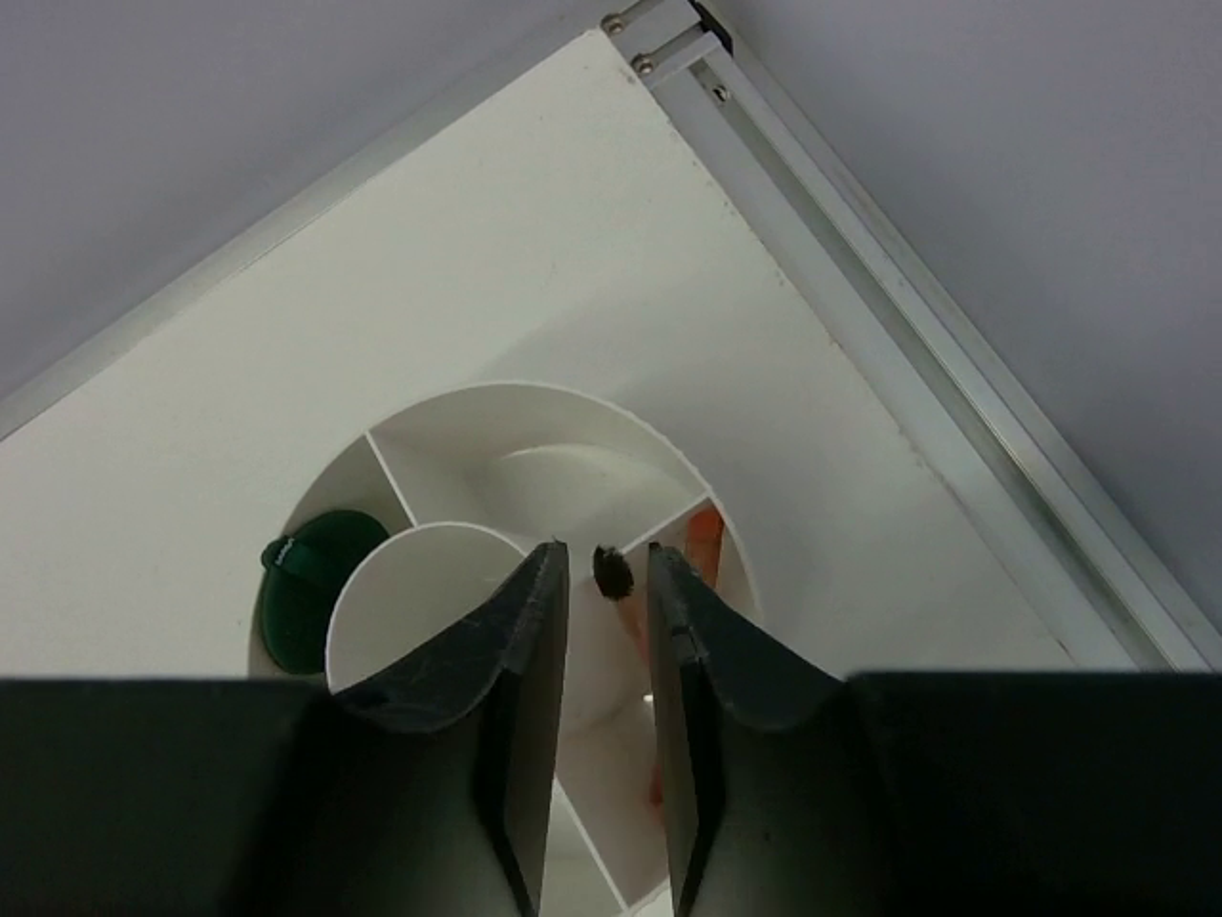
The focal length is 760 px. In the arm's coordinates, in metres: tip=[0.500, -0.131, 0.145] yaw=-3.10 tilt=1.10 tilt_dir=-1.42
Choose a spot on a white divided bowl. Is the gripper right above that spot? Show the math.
White divided bowl: at (482, 472)
Spot straight below the gripper: (651, 580)
Gap right in the picture ≈ -0.072 m
Gap up in the picture ≈ 0.044 m
Picture right, in the arm's axes = (cos(yaw), sin(yaw)) = (cos(-3.10), sin(-3.10)) = (-0.999, -0.042)
Picture up, in the arm's axes = (-sin(yaw), cos(yaw)) = (0.042, -0.999)
Move = gap right * picture right + gap up * picture up = -0.072 * (-0.999, -0.042) + 0.044 * (0.042, -0.999) = (0.074, -0.041) m
New position = tip + move = (0.500, -0.131) + (0.074, -0.041) = (0.574, -0.172) m
Distance to move = sqrt(0.074^2 + (-0.041)^2) = 0.085 m
Lined up (within 0.02 m)? 0.085 >= 0.02, so no
